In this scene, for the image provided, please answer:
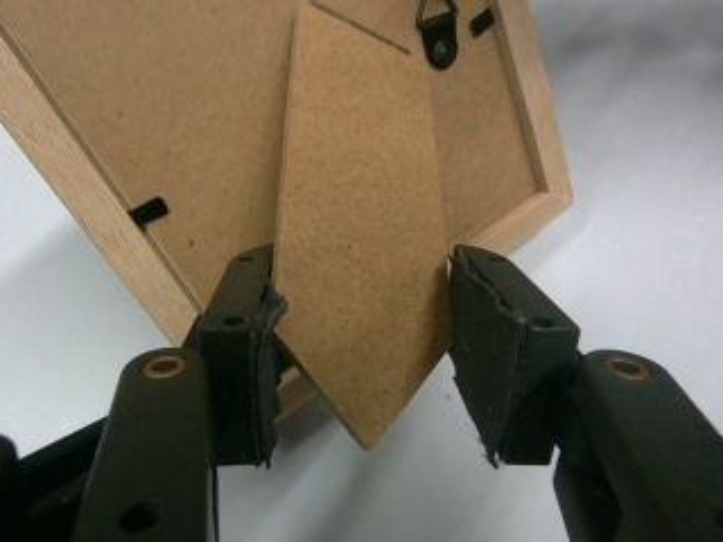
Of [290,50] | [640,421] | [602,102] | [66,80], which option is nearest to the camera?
[640,421]

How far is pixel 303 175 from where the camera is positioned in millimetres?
87

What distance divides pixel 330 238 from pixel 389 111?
3.6cm

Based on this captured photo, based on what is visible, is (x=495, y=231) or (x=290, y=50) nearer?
(x=290, y=50)

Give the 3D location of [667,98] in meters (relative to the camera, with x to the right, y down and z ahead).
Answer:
(0.115, -0.065, 0.194)

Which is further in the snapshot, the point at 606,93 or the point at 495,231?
the point at 606,93

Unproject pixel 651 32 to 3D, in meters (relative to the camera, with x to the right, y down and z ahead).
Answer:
(0.120, -0.099, 0.213)

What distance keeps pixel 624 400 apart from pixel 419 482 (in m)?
0.09

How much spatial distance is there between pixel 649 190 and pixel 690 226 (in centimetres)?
1.7

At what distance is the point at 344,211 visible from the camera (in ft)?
0.29

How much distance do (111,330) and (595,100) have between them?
0.20 meters

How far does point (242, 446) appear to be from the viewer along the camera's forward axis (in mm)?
66

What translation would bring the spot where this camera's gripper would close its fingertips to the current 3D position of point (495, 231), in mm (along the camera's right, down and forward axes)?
(42, -20, 45)

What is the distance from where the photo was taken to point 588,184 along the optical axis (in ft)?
0.58

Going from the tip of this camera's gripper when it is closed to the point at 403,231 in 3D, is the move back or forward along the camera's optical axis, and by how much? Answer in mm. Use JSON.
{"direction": "back", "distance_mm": 20}

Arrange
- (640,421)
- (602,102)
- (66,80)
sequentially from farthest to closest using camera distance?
(602,102), (66,80), (640,421)

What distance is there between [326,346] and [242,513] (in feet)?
0.26

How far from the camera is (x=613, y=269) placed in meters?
0.16

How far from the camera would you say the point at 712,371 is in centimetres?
14.3

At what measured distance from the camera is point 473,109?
145 millimetres

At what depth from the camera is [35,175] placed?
198 millimetres

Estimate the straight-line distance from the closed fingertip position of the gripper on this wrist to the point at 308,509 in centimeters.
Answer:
6.1

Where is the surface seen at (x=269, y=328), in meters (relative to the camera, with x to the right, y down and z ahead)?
(-0.013, 0.008, 0.071)

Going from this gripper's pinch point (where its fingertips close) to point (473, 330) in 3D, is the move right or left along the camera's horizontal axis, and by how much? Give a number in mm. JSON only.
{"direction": "right", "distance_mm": 18}

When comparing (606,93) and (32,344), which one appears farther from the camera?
(606,93)

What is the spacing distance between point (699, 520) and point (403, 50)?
0.11 meters

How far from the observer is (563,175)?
0.557 feet
